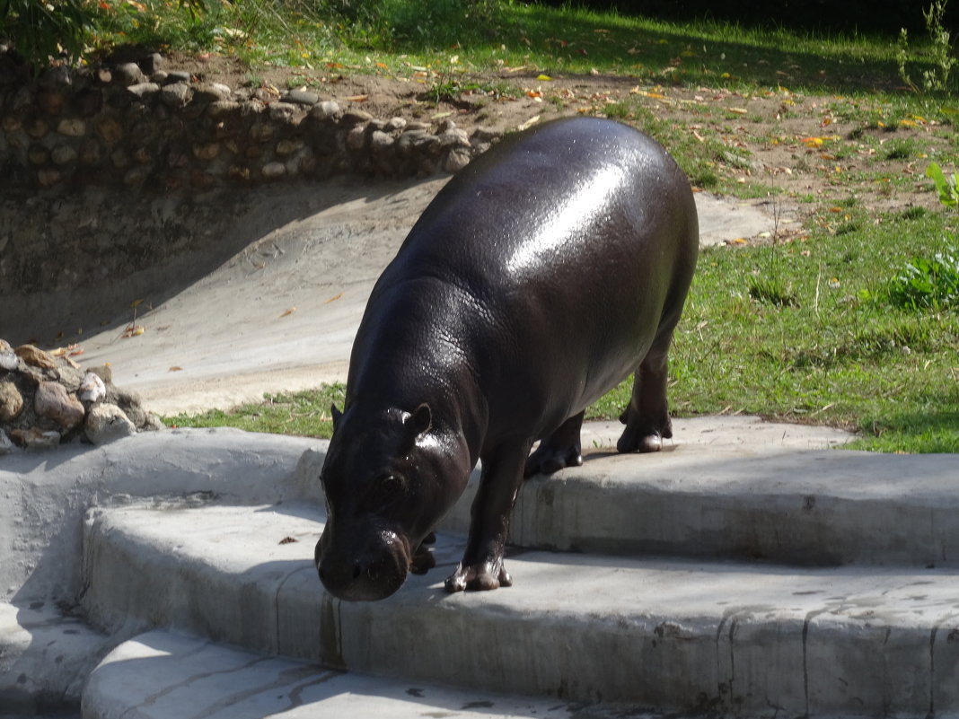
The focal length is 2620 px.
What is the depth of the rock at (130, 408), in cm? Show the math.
Opposite edges: (115, 389), (147, 428)
Real size ≈ 22.1 cm
Size in the image = √((147 − 115)² + (428 − 389)²) = 50 px
Depth = focal length × real size / size in the image = 2620 × 22.1 / 50 = 1158.0 cm
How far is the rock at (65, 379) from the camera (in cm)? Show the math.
Opposite edges: (56, 368), (78, 388)
Real size ≈ 12.7 cm
Size in the image = √((78 − 56)² + (388 − 368)²) = 30 px
Depth = focal length × real size / size in the image = 2620 × 12.7 / 30 = 1109.1 cm
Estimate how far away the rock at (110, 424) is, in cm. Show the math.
Opposite edges: (84, 428), (136, 428)
Real size ≈ 22.0 cm
Size in the image = 136 − 84 = 52 px
Depth = focal length × real size / size in the image = 2620 × 22.0 / 52 = 1108.5 cm
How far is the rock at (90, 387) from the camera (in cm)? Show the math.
Opposite edges: (91, 371), (91, 403)
Real size ≈ 13.5 cm
Size in the image = 403 − 371 = 32 px
Depth = focal length × real size / size in the image = 2620 × 13.5 / 32 = 1105.3 cm
